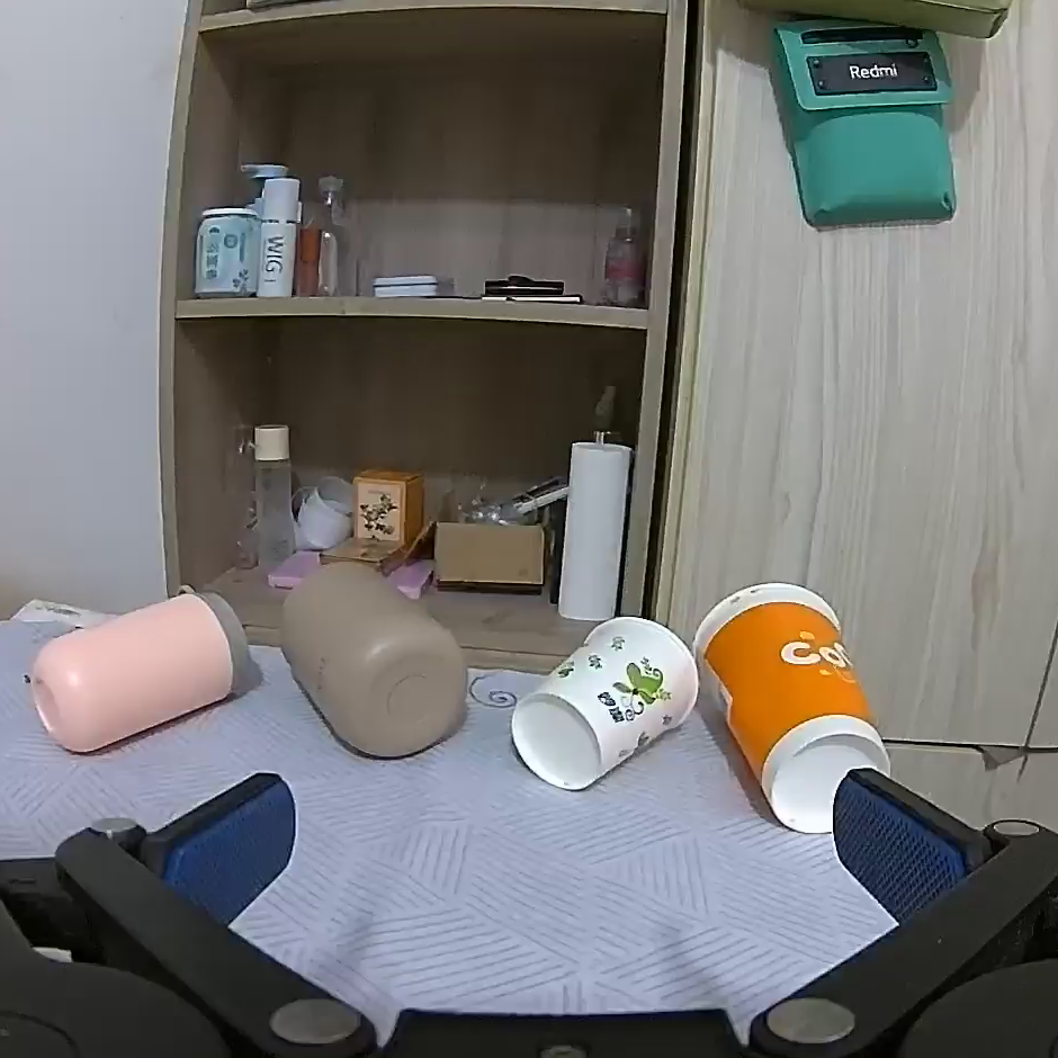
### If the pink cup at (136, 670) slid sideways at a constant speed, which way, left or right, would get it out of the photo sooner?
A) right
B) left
B)

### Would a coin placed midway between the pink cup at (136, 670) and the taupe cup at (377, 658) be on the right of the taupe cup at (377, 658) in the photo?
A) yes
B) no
B)

